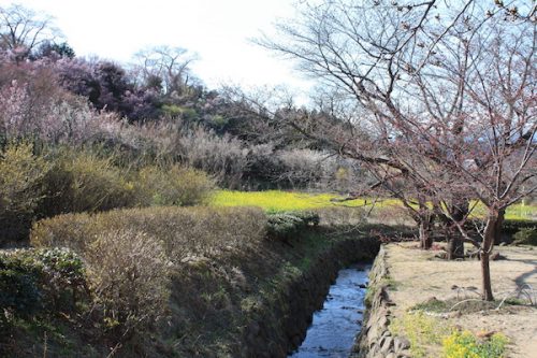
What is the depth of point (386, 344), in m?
6.242
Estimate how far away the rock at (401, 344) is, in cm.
586.5
